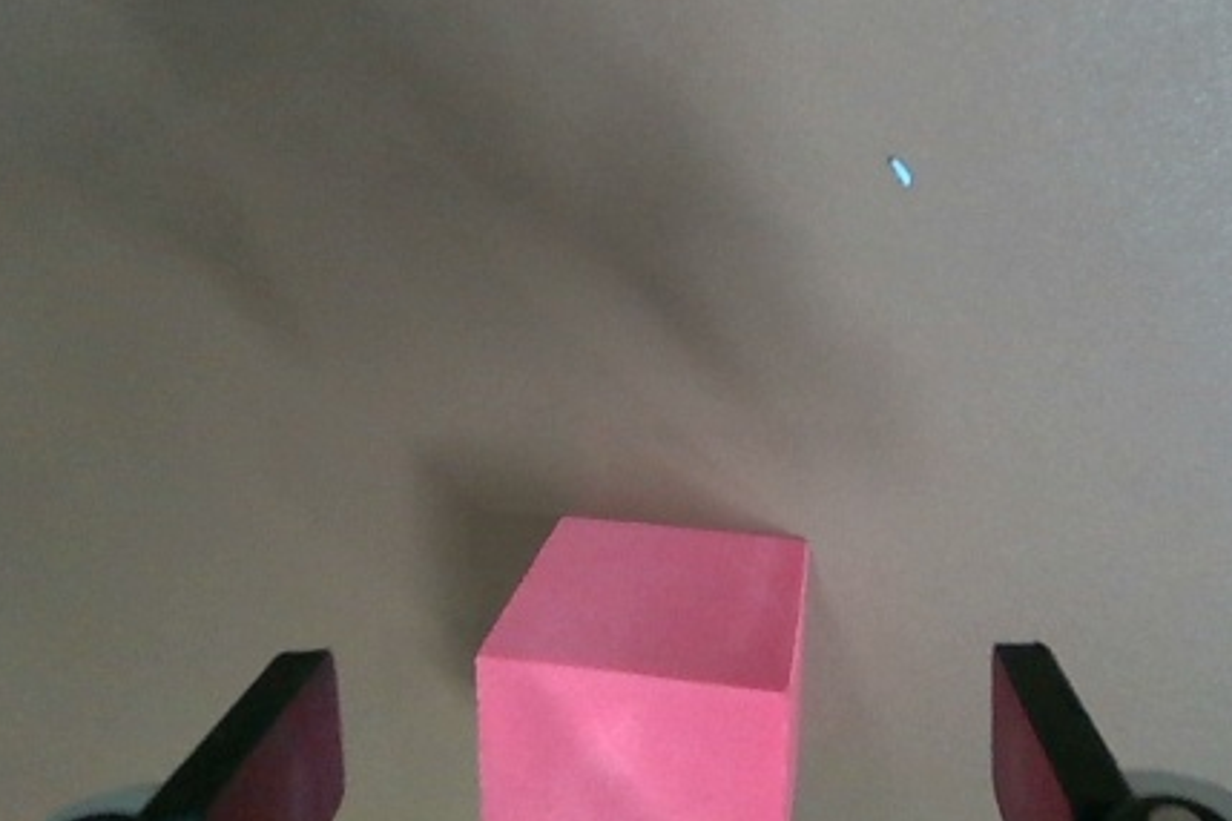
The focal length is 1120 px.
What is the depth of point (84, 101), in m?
0.251
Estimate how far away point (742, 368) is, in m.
0.246
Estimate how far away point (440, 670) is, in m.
0.272
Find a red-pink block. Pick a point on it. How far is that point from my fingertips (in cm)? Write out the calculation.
Where the fingertips would meet: pixel (669, 661), depth ~ 16.4 cm
Red-pink block: pixel (641, 653), depth ~ 20.3 cm
Forward = object depth - fingertip depth = 20.3 - 16.4 = 3.9 cm
Right of the fingertips ~ -0.8 cm
Down from the fingertips ~ 1.3 cm
Straight-line distance = sqrt(forward**2 + right**2 + down**2) = sqrt(3.9**2 + (-0.8)**2 + 1.3**2) = 4.2 cm
